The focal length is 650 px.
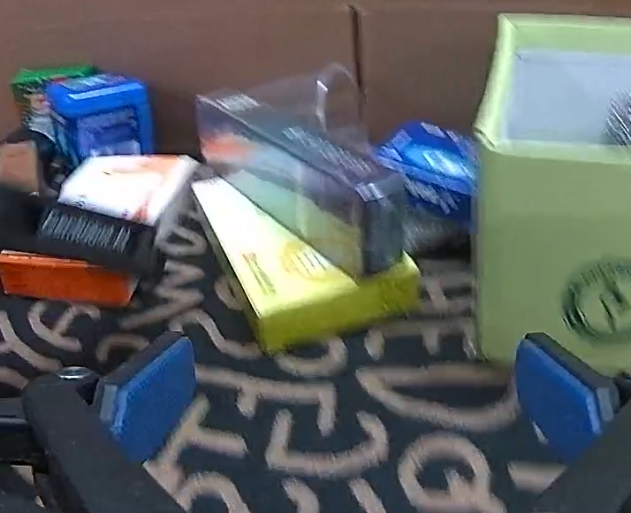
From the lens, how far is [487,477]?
0.631 feet

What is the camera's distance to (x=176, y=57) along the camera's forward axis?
390mm

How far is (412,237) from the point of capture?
0.308 metres

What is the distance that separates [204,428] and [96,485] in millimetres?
157

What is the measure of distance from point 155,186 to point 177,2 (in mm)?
135

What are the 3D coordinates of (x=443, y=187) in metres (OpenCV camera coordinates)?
(0.057, -0.030, 0.288)

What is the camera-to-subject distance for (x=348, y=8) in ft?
1.144

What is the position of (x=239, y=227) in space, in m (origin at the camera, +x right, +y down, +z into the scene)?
(-0.034, -0.013, 0.292)

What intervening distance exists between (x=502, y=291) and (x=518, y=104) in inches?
5.67

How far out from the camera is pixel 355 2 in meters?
0.346

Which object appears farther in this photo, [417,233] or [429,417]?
[417,233]

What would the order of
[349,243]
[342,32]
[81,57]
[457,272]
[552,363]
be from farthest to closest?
[81,57], [342,32], [457,272], [349,243], [552,363]

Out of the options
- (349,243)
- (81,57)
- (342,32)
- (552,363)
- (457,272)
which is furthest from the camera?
(81,57)

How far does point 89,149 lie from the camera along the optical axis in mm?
366

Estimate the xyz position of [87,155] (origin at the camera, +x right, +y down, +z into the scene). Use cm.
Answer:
(-13.5, -5.7, 36.7)

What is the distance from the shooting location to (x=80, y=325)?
0.889 feet

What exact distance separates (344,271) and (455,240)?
0.075 m

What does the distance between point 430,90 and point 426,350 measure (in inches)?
7.01

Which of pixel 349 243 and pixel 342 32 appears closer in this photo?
pixel 349 243

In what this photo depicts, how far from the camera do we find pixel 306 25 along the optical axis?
1.182ft

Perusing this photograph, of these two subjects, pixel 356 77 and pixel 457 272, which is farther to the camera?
pixel 356 77

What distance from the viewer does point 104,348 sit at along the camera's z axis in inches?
10.18

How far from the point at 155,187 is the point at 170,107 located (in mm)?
123
